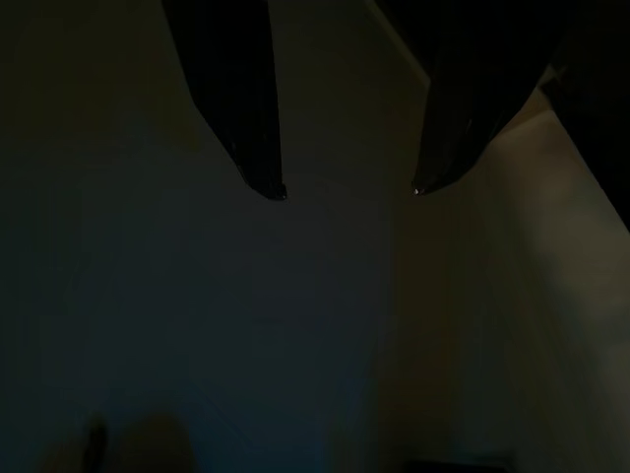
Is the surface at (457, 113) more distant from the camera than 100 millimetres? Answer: Nope.
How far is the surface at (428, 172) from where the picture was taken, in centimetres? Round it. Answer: Approx. 10 centimetres.
